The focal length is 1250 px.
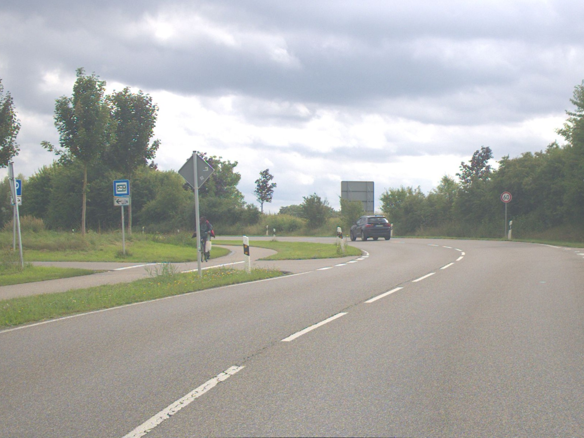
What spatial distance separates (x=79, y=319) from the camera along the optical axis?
54.6ft

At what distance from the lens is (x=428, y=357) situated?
40.4 ft

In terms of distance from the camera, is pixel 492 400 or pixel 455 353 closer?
pixel 492 400

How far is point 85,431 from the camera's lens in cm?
827

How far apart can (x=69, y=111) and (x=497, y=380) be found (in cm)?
4054

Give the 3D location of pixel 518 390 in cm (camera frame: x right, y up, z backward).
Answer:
(184, -139, -1017)

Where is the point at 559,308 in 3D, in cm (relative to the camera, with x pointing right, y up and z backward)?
(390, -129, -1823)

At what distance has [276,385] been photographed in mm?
10330

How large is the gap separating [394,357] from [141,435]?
455 centimetres

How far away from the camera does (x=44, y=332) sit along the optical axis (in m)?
14.9

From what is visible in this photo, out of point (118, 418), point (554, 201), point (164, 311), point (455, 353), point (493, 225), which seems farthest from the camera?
point (493, 225)

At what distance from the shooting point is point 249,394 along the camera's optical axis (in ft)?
32.6

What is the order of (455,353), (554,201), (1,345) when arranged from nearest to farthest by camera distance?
(455,353)
(1,345)
(554,201)

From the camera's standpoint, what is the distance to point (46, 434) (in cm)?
811

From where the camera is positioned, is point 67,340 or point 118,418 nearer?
point 118,418

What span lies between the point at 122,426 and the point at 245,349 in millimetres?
4415

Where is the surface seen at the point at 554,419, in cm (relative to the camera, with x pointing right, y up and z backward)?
(186, -141, -883)

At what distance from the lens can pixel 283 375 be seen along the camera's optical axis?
35.9 feet

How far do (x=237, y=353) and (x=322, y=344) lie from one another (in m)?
1.17

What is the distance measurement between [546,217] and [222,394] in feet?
210

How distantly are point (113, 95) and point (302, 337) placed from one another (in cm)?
3716

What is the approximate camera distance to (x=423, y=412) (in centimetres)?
916

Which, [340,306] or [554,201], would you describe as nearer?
[340,306]
